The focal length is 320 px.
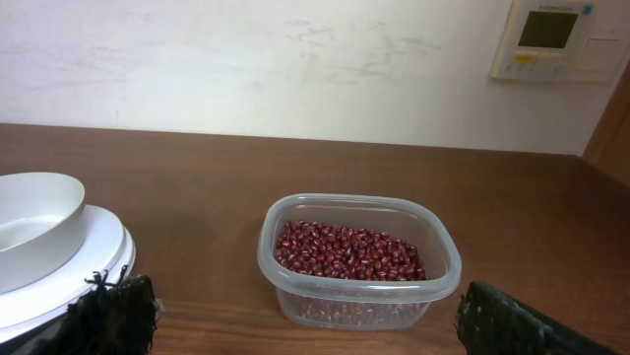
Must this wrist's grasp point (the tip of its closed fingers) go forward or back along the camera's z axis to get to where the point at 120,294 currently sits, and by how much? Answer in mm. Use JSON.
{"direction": "back", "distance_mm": 19}

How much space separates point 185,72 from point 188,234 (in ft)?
1.080

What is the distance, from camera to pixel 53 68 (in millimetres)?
557

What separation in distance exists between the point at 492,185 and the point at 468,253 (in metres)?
0.198

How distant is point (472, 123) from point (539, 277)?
0.350 meters

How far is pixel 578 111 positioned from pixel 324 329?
2.128 ft

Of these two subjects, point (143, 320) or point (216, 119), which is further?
point (216, 119)

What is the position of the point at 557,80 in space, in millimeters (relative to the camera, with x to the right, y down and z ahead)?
(441, -173, 568)

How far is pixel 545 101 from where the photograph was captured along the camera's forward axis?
23.30 inches

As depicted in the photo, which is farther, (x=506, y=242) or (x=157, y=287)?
(x=506, y=242)

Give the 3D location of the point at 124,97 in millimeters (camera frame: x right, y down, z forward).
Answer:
(-345, -147, 583)

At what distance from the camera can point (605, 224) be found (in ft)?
1.444

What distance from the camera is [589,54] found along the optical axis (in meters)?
0.545

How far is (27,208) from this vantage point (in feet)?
0.980

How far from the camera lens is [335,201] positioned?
31.5cm

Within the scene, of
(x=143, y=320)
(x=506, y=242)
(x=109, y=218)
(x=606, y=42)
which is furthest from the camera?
(x=606, y=42)

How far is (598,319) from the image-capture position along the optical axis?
300 millimetres

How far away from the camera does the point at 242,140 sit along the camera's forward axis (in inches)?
23.59

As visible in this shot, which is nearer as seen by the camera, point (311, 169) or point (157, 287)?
point (157, 287)

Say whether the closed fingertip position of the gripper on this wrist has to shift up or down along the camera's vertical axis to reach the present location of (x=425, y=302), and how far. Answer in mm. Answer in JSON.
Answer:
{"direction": "down", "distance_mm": 54}

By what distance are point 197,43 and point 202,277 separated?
0.406 metres

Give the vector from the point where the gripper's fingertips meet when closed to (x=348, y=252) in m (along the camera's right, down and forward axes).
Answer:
(0.033, 0.032, 0.189)

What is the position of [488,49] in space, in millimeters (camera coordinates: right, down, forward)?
(305, -219, 547)

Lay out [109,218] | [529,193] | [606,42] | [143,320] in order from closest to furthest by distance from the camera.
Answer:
1. [143,320]
2. [109,218]
3. [529,193]
4. [606,42]

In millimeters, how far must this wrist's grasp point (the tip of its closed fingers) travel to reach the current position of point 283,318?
207

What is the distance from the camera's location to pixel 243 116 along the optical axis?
1.982 ft

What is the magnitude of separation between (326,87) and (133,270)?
16.50 inches
